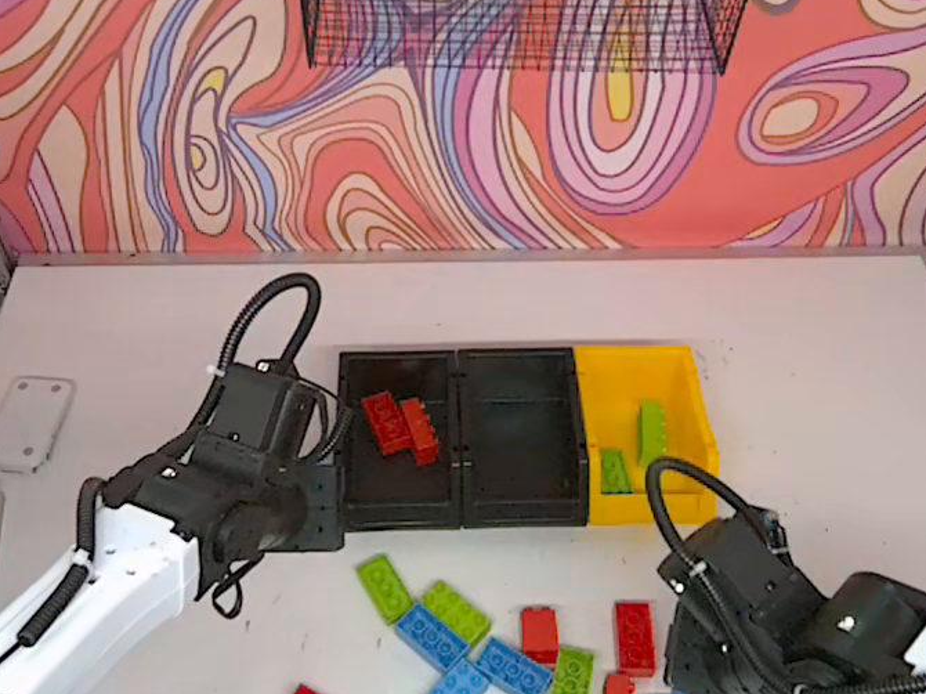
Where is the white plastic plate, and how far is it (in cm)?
(33, 414), 107.3 cm
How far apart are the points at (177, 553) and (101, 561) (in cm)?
4.0
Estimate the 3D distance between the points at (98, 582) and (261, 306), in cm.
21.8
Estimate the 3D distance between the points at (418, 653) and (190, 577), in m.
0.386
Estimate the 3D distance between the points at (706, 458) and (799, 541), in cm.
13.1
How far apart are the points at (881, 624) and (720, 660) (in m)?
0.147
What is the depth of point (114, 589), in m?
0.526
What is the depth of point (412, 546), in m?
0.973
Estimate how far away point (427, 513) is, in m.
0.968
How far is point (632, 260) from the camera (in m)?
1.276
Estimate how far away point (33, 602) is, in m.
0.507
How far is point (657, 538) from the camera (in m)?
0.651
